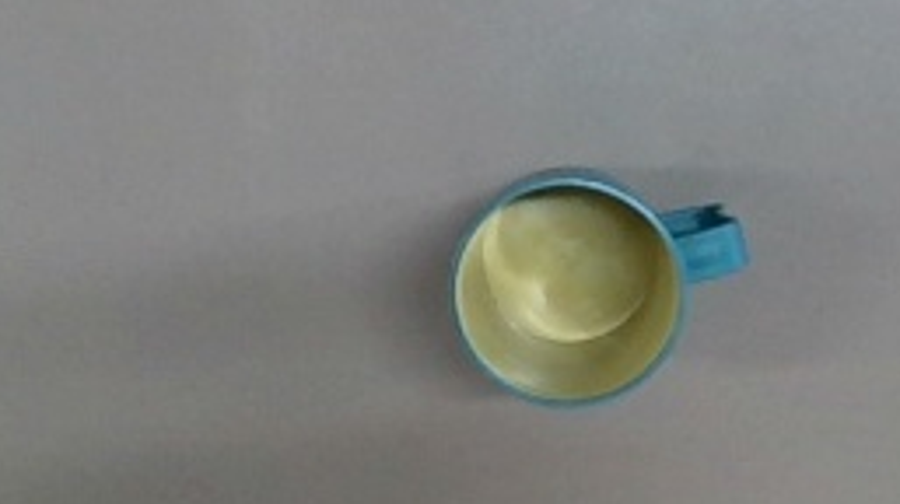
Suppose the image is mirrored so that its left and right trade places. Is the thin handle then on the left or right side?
left
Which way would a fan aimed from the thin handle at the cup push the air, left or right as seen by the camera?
left
